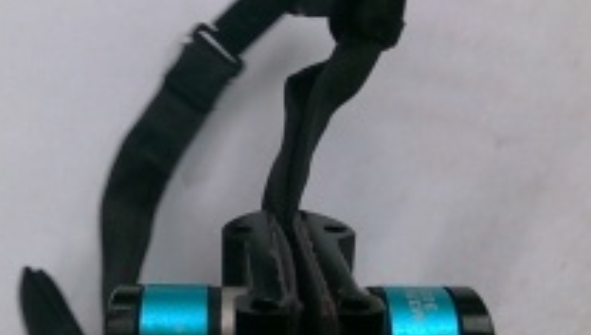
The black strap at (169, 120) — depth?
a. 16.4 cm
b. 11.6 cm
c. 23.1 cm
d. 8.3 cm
a
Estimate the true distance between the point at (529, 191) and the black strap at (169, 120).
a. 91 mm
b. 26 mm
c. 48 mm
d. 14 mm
a
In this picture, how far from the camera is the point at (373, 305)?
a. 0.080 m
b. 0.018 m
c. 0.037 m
a
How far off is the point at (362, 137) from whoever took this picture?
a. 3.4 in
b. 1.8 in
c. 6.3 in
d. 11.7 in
c
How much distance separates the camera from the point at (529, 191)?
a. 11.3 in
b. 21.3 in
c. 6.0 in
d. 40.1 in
c
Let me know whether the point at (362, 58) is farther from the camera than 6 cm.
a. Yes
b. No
a
